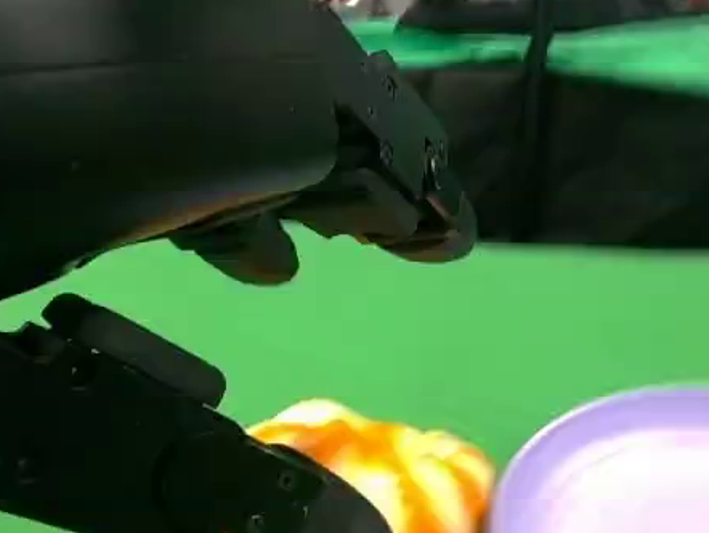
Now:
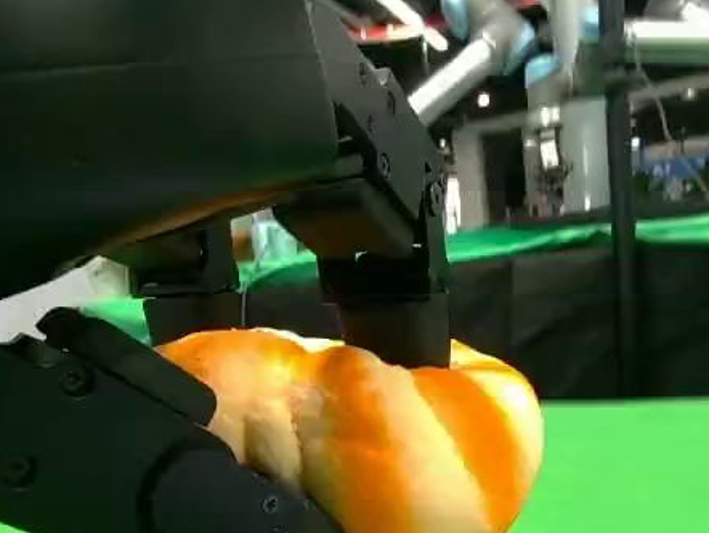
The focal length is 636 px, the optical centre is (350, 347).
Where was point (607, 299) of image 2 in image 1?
[514, 121]
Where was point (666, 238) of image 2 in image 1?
[573, 69]
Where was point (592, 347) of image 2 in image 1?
[495, 165]
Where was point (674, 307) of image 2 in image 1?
[571, 134]
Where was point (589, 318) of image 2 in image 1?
[496, 138]
